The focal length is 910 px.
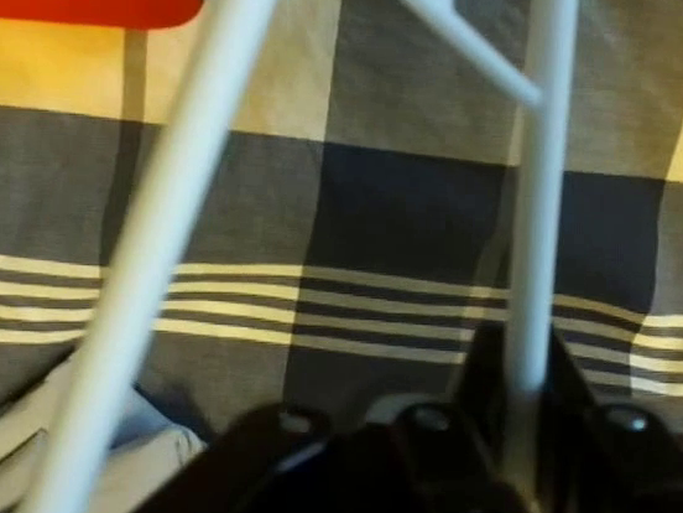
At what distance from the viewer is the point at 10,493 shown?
0.38 m

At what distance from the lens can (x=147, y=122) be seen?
36.4 cm

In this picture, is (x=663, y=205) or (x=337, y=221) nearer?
(x=337, y=221)

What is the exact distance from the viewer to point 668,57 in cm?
37.6

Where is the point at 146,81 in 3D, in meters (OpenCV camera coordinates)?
(-0.077, -0.069, 0.361)

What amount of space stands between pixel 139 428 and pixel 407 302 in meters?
0.13

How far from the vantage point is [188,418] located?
15.83 inches

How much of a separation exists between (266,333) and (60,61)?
0.14 metres

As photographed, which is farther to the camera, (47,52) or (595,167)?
(595,167)

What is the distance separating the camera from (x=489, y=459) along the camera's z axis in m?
0.12

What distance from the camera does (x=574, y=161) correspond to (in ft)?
1.26

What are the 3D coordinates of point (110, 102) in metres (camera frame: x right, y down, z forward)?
(-0.092, -0.061, 0.361)

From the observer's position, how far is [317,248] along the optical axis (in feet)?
1.24

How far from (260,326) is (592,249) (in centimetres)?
14.8

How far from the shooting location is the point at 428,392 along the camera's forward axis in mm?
406

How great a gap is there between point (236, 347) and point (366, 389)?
0.200ft

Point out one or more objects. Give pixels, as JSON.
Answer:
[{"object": "white hanger", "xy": [541, 172]}]
